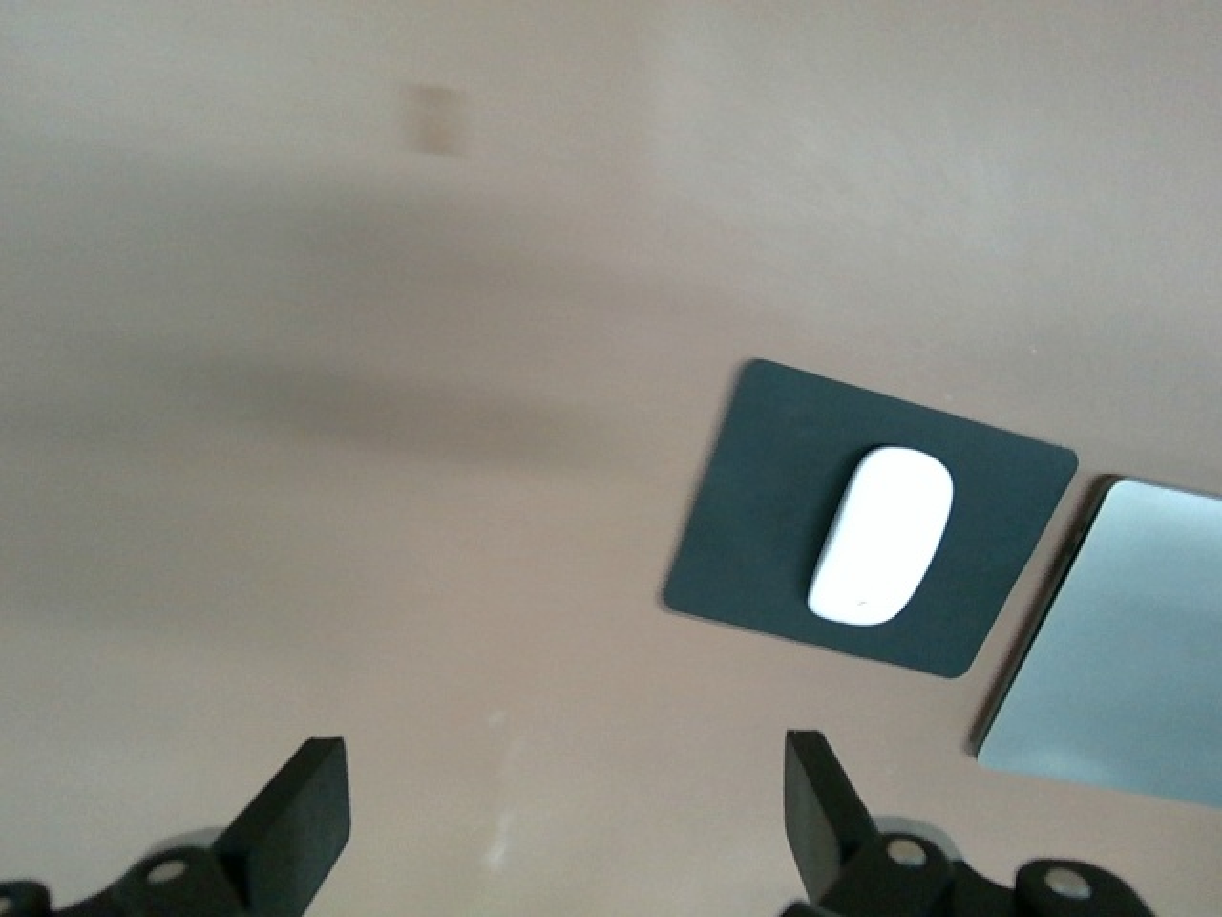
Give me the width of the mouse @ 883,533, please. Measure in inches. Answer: It's about 2.5 inches across.
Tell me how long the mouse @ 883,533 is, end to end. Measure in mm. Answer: Roughly 109 millimetres.
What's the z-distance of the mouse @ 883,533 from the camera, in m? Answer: Looks like 0.413 metres.
